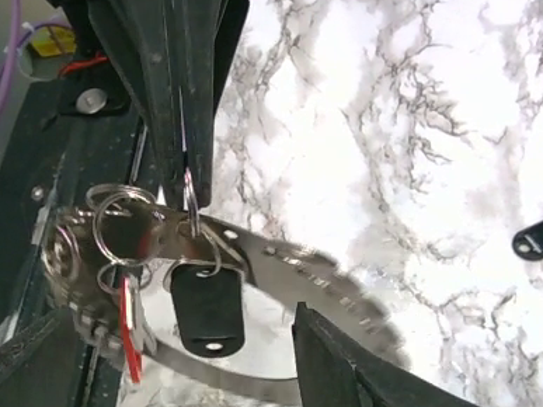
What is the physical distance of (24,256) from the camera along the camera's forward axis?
41.6 centimetres

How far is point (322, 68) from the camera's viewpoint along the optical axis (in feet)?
1.582

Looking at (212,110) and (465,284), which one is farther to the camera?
(465,284)

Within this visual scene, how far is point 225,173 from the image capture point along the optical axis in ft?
1.431

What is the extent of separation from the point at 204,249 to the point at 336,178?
0.275 metres

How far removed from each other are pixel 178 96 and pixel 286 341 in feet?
0.819

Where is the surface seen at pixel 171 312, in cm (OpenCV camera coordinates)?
(-6.9, 7.6, 37.5)

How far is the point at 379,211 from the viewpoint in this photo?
39.8cm

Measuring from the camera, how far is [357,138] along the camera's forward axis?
1.433 ft

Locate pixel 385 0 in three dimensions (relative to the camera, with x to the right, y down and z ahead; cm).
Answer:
(9.8, -17.8, 51.6)

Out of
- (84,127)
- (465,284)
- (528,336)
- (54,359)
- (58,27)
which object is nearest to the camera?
(54,359)

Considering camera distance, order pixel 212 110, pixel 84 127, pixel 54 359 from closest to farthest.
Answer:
1. pixel 54 359
2. pixel 212 110
3. pixel 84 127

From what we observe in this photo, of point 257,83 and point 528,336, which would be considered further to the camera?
point 257,83

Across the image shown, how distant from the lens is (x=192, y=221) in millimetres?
148

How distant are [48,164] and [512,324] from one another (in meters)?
0.375

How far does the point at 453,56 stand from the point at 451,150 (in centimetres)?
9.4

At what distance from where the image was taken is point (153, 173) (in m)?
0.447

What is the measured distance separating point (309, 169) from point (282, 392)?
0.558 ft

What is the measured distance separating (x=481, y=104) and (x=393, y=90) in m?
0.065

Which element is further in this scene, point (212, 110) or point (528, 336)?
point (528, 336)

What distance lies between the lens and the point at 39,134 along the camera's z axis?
1.596 ft

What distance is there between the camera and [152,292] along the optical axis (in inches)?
15.16

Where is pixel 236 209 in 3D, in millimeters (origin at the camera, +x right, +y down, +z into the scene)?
(-27, 5, 416)
